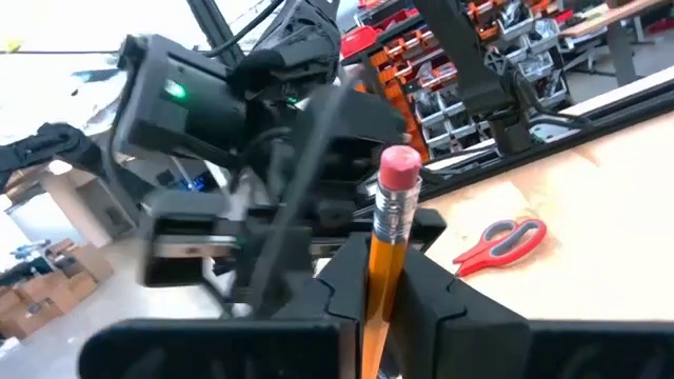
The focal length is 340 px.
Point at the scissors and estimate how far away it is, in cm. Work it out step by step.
Position in the image: (497, 252)
Endpoints: (461, 254), (545, 231)
Size in pixels = sqrt((545 - 461)**2 + (254 - 231)**2) = 87 px
Real size ~ 8.8 cm
Depth = focal length * real size / size in pixels = 340 * 8.8 / 87 = 34.4 cm
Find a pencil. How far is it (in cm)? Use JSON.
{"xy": [398, 183], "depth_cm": 6.9}
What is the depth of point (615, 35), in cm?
201.2
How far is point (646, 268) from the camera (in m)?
0.269
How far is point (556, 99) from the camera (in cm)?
187.6
